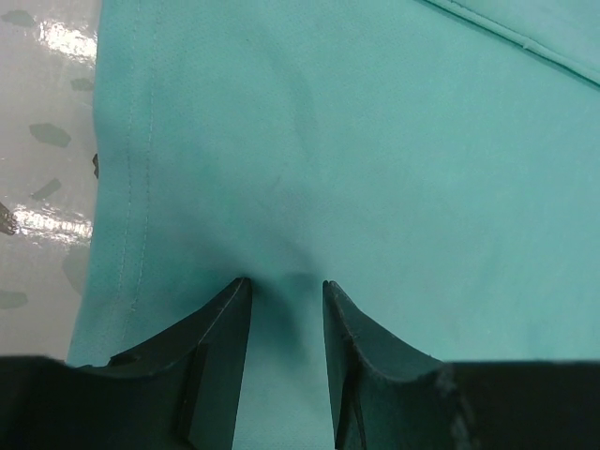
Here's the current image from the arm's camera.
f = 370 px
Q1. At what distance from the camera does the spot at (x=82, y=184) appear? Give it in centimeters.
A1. 12.6 cm

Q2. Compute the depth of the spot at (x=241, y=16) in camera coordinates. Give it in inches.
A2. 5.2 in

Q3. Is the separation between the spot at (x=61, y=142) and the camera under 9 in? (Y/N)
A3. Y

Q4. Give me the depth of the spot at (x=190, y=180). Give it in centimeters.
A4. 13.7 cm

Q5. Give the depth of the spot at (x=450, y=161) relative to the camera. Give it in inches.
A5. 6.8 in

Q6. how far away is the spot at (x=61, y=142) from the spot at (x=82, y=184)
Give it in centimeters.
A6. 1.5 cm

